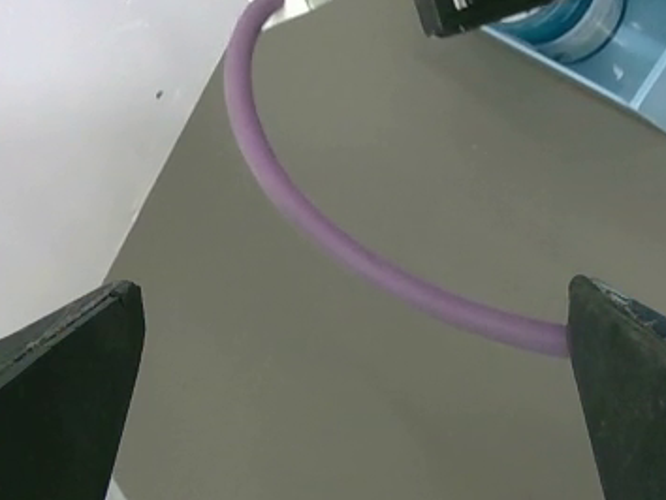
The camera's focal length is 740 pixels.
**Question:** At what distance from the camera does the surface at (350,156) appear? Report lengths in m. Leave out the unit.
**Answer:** 0.51

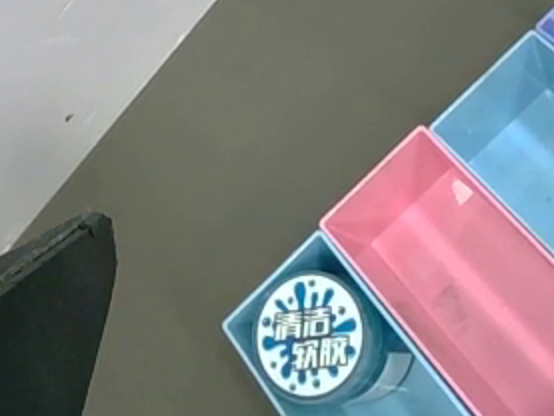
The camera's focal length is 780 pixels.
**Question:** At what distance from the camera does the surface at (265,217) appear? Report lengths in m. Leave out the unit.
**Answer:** 0.50

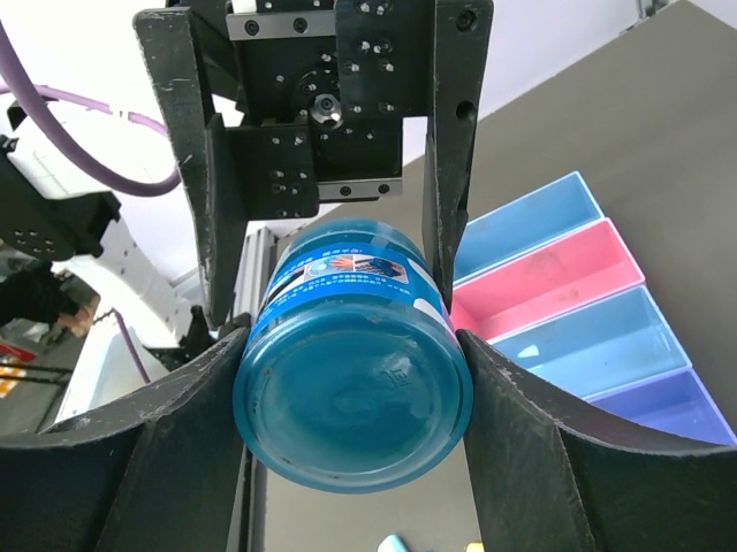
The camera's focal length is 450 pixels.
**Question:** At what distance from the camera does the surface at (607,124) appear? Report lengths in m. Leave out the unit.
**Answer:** 0.54

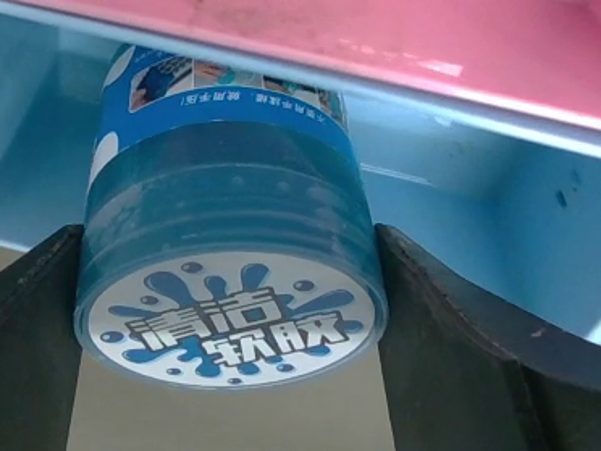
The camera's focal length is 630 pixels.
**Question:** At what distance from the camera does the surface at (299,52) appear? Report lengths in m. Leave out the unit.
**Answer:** 0.12

